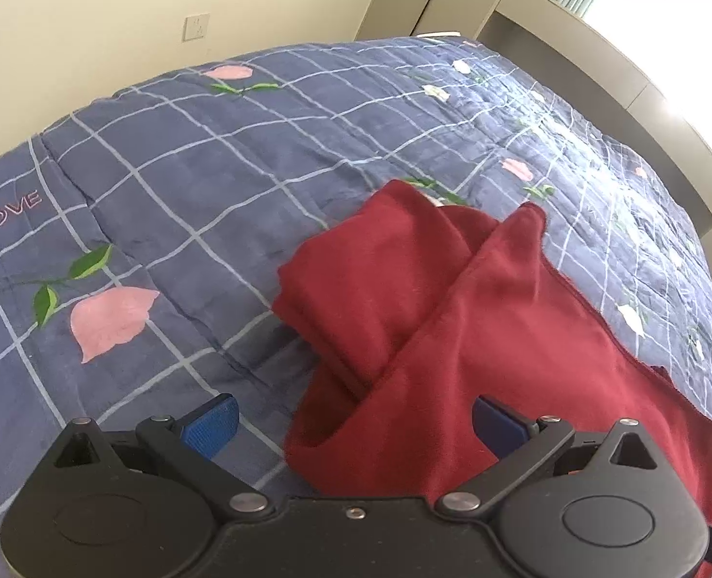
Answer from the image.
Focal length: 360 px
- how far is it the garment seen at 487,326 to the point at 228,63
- 37.3 cm
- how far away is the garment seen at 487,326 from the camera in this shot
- 21.3 cm
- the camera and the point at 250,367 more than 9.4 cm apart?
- Yes
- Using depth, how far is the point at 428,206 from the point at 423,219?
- 1.2 cm
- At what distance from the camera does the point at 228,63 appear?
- 33.1 cm
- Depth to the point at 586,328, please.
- 26.7 cm
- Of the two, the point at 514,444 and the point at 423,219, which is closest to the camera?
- The point at 514,444
